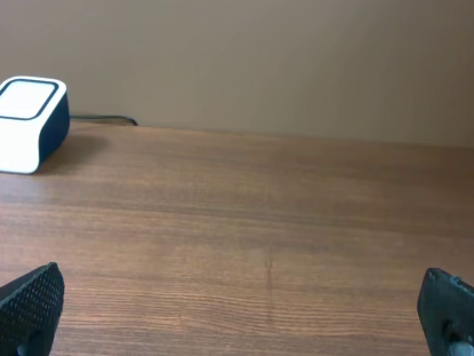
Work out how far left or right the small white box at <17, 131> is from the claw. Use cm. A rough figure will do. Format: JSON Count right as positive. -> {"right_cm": -27}
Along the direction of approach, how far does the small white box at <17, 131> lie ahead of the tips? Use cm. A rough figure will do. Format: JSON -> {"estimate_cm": 34}
